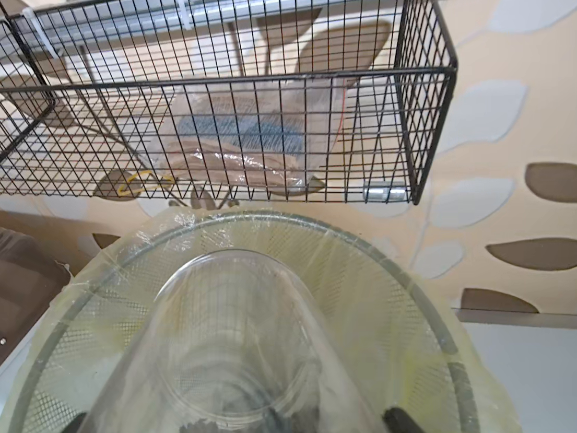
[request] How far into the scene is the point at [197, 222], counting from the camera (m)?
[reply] ~0.298 m.
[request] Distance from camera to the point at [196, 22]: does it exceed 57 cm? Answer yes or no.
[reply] No.
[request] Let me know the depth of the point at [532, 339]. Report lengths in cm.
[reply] ~50.5 cm.
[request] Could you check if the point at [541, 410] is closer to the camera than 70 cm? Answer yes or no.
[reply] Yes.
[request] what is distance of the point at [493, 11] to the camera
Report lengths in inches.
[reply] ~12.8 in.
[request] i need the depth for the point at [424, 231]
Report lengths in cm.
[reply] ~47.1 cm.
